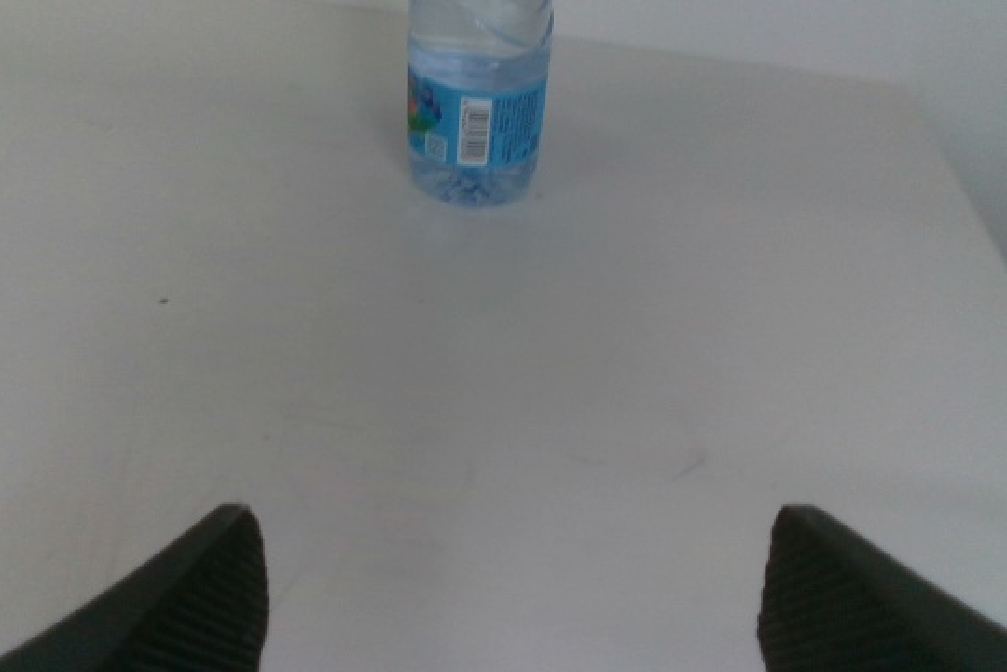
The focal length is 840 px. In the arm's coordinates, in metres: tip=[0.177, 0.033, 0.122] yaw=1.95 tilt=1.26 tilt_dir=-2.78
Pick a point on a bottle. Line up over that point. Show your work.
Bottle: pixel (476, 112)
Spot straight below the gripper: below the picture
Gap right in the picture ~ -0.005 m
Gap up in the picture ~ 0.274 m
Picture right, in the arm's axes = (cos(yaw), sin(yaw)) = (cos(1.95), sin(1.95)) = (-0.370, 0.929)
Picture up, in the arm's axes = (-sin(yaw), cos(yaw)) = (-0.929, -0.370)
Move = gap right * picture right + gap up * picture up = -0.005 * (-0.370, 0.929) + 0.274 * (-0.929, -0.370) = (-0.253, -0.106) m
Target = tip + move = (0.177, 0.033) + (-0.253, -0.106) = (-0.076, -0.073) m
Distance to move = sqrt((-0.253)**2 + (-0.106)**2) = 0.274 m
Lined up before the move (within 0.02 m)? 0.274 >= 0.02, so no
